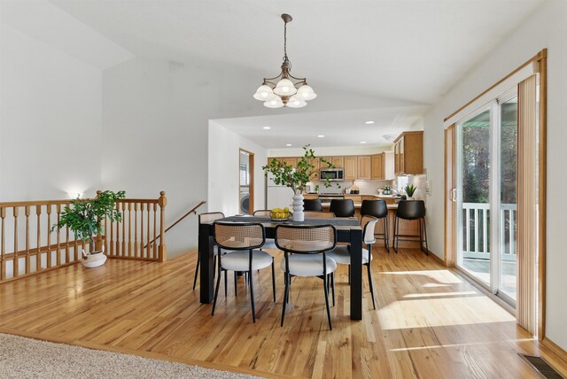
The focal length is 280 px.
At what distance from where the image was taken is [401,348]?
1867 mm

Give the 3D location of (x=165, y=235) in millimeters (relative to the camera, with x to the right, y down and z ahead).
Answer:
(-2281, 880, 5348)

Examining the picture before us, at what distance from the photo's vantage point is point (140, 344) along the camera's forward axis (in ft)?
6.25

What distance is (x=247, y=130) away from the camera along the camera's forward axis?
590 centimetres

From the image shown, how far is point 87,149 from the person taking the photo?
5.31m

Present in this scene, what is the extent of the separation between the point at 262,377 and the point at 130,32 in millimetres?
4927

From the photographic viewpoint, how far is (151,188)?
5.39 m

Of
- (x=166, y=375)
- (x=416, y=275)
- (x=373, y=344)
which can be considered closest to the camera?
(x=166, y=375)

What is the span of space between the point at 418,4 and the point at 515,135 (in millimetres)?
1445

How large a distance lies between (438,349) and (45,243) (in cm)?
564

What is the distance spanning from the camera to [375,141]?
23.7 feet

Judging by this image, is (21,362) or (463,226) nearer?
(21,362)

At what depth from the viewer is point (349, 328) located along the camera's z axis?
7.03ft

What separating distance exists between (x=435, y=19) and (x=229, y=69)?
137 inches

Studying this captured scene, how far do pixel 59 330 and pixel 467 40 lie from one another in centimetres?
412

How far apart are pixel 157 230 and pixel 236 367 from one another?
4351 millimetres

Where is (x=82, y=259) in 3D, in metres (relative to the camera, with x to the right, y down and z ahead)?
(-2.90, 1.01, 4.01)

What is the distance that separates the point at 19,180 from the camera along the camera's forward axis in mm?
4168

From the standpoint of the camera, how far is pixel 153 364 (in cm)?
168

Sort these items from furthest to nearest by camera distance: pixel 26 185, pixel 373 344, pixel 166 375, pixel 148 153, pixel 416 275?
pixel 148 153 > pixel 26 185 > pixel 416 275 > pixel 373 344 > pixel 166 375

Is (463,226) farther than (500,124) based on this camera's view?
Yes

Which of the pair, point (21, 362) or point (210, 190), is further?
point (210, 190)

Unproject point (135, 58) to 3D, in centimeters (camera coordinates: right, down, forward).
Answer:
(-286, -252, 535)
